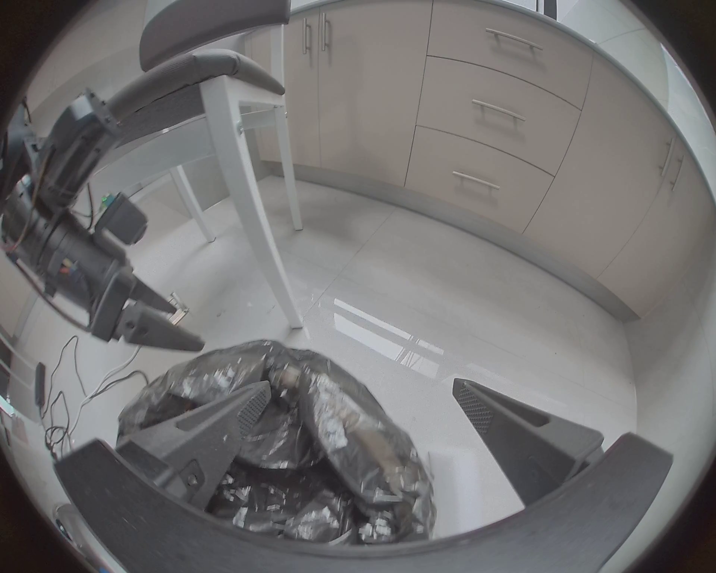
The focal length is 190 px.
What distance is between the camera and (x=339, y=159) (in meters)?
0.686

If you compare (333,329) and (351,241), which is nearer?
(333,329)

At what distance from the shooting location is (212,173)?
2.176ft

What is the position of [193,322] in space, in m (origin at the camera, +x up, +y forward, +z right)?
(-0.090, 0.391, -0.417)

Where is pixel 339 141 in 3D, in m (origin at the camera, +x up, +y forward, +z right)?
(0.559, 0.630, -0.074)

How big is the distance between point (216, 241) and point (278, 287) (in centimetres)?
49.9

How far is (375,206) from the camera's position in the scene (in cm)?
75.8

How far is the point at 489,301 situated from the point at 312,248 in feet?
1.781

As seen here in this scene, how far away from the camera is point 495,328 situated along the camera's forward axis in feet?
1.395

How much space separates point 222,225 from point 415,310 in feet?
2.489

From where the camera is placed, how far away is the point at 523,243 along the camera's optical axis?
566 millimetres

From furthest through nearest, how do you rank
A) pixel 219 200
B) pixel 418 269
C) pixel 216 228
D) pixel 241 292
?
pixel 219 200, pixel 216 228, pixel 418 269, pixel 241 292

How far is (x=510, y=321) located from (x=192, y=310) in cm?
86.0

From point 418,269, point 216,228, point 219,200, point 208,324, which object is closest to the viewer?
point 208,324

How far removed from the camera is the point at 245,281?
18.98 inches

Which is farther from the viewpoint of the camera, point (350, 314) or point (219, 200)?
point (219, 200)

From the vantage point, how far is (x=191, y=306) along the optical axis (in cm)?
41.7

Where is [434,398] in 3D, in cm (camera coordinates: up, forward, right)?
(-21.4, 32.7, 14.8)

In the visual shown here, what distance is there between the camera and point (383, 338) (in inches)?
15.94

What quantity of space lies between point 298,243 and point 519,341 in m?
0.697

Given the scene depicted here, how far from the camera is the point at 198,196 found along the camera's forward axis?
25.97 inches

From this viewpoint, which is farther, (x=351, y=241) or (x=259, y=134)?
(x=259, y=134)

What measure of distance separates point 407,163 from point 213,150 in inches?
24.28
